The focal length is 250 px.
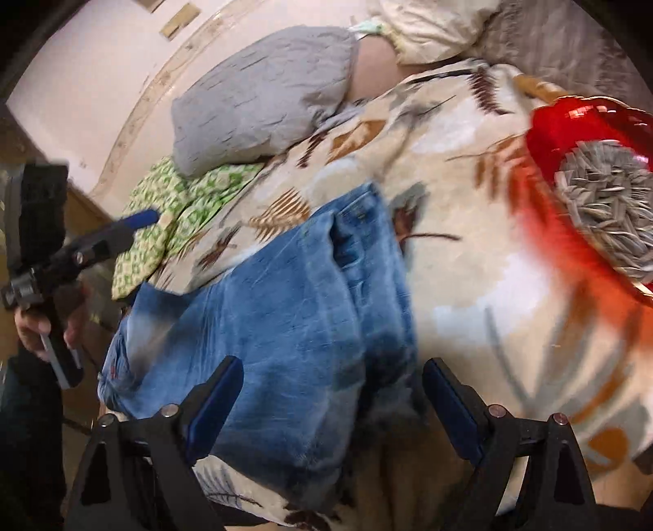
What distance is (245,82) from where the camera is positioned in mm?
422

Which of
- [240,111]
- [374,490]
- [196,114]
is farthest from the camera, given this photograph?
[196,114]

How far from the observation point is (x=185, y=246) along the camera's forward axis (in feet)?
1.85

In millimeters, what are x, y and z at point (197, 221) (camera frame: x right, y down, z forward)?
(-349, -175, 576)

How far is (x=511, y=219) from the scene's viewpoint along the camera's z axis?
5.08 inches

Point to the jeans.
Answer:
[294,306]

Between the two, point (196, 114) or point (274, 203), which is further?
point (196, 114)

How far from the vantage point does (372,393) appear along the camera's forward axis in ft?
0.40

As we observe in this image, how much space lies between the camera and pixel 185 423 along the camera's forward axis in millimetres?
62

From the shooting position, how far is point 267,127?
43.2cm

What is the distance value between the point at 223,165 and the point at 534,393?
0.71m

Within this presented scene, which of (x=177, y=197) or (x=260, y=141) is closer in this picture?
(x=260, y=141)

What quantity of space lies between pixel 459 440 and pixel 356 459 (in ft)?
0.21

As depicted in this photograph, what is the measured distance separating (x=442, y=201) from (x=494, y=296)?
0.315 ft

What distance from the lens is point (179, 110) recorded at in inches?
21.76

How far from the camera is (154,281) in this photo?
61.2cm

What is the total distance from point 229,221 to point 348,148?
0.899 feet

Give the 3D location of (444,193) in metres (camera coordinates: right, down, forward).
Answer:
(0.093, -0.077, 0.181)
